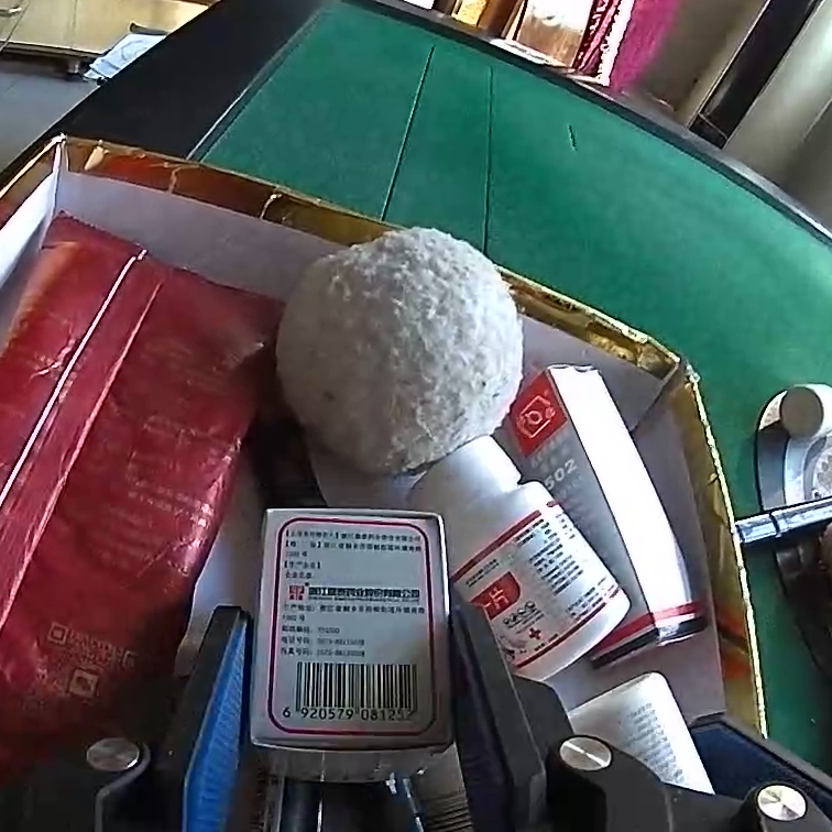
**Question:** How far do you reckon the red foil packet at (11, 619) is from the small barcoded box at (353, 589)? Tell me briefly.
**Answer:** approx 66 millimetres

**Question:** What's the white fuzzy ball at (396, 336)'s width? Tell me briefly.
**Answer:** About 62 millimetres, judging by the image.

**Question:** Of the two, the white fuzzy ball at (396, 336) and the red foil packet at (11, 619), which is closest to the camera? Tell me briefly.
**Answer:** The red foil packet is closer.

